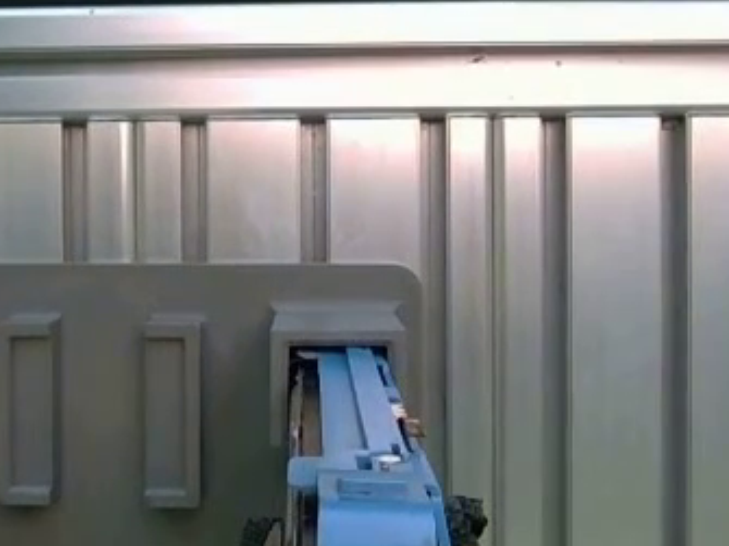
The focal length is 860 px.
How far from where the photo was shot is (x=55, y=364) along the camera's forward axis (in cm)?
27.0

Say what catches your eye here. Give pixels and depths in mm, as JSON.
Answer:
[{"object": "disk", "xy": [360, 455], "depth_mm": 157}]

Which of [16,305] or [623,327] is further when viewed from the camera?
[623,327]

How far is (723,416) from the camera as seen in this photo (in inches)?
11.75

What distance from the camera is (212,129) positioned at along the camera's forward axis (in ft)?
0.914

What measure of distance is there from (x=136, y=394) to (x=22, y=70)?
11.3 cm

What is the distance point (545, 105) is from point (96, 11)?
0.151 m

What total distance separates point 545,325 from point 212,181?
0.393ft

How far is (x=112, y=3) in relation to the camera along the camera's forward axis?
104.8cm

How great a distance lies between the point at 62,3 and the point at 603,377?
37.75 inches

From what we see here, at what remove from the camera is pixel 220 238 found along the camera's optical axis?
0.925 ft

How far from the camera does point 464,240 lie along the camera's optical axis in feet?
0.944

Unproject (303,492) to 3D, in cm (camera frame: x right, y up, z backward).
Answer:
(-1.0, -3.5, -14.3)

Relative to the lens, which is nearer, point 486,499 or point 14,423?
point 14,423

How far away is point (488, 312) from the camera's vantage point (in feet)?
0.953

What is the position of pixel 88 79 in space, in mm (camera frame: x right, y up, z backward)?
(-91, 64, -274)

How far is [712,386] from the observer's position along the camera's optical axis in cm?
29.7
